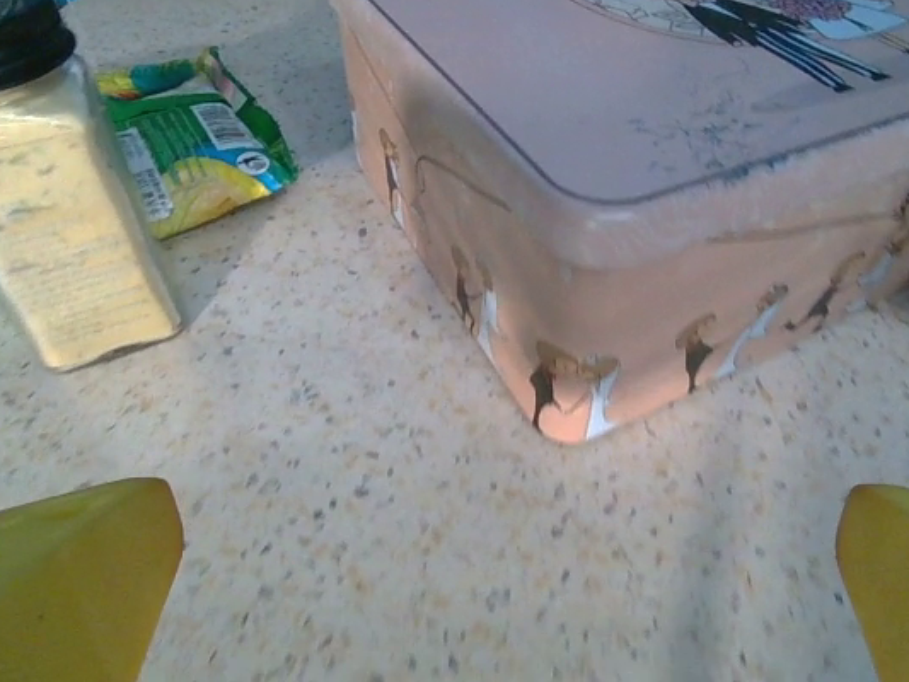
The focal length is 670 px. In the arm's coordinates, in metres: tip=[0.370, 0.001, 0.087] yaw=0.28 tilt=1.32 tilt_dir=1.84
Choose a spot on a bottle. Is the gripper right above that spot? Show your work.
Bottle: at (46, 219)
Where the gripper would land: below the image
Offset right in the image: about -0.120 m
Offset up in the image: about 0.090 m
Image right, in the arm's axes = (cos(yaw), sin(yaw)) = (cos(0.28), sin(0.28)) = (0.961, 0.276)
Image up, in the arm's axes = (-sin(yaw), cos(yaw)) = (-0.276, 0.961)
Move = offset right * image right + offset up * image up = -0.120 * (0.961, 0.276) + 0.090 * (-0.276, 0.961) = (-0.140, 0.053) m
Goal = tip + move = (0.370, 0.001) + (-0.140, 0.053) = (0.230, 0.054) m
Distance to move = sqrt((-0.140)^2 + 0.053^2) = 0.150 m
Lined up (within 0.02 m)? 0.150 >= 0.02, so no
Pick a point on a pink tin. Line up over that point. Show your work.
Pink tin: at (664, 137)
Where the gripper would land: below the image
Offset right in the image: about 0.035 m
Offset up in the image: about 0.091 m
Image right, in the arm's axes = (cos(yaw), sin(yaw)) = (cos(0.28), sin(0.28)) = (0.961, 0.276)
Image up, in the arm's axes = (-sin(yaw), cos(yaw)) = (-0.276, 0.961)
Move = offset right * image right + offset up * image up = 0.035 * (0.961, 0.276) + 0.091 * (-0.276, 0.961) = (0.009, 0.097) m
Goal = tip + move = (0.370, 0.001) + (0.009, 0.097) = (0.379, 0.098) m
Distance to move = sqrt(0.009^2 + 0.097^2) = 0.097 m
Lined up already (within 0.02 m)? 0.097 >= 0.02, so no
